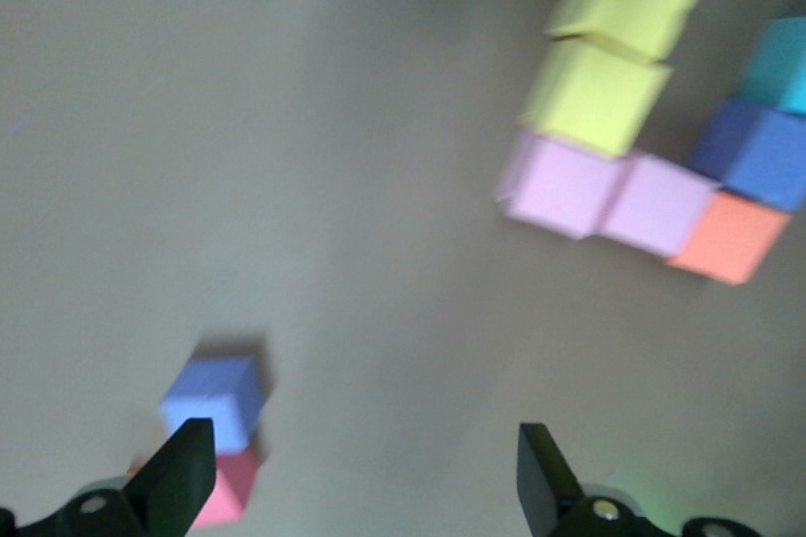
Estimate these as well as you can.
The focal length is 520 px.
### For the yellow block at pixel (592, 96), the stationary target, which direction must the light blue block at pixel (785, 69) be moved horizontally in the image?
a. right
b. left
b. left

### Name the horizontal side of the gripper, as seen in the picture, where the purple cube at pixel (657, 208) is.
a. left
b. right
b. right

### Without touching the camera, which way should the orange cube at pixel (737, 229) be moved sideways so that it's centred horizontally in the frame?
a. left
b. right
a. left

### Does the purple cube at pixel (657, 208) need to move down or up in the image so that it reaches the light blue block at pixel (785, 69)?
a. down
b. up
b. up

### Will the fingertips stop short of the purple cube at pixel (657, 208) if the gripper is pushed forward 480 mm?
a. Yes
b. No
b. No

### Which way, up or down in the image, would the light blue block at pixel (785, 69) have to slide to end up at the orange cube at pixel (737, 229)?
a. down
b. up
a. down

### The orange cube at pixel (737, 229) remains still. In the picture, must the yellow block at pixel (592, 96) travel down or up to get to it?
a. up
b. down
b. down

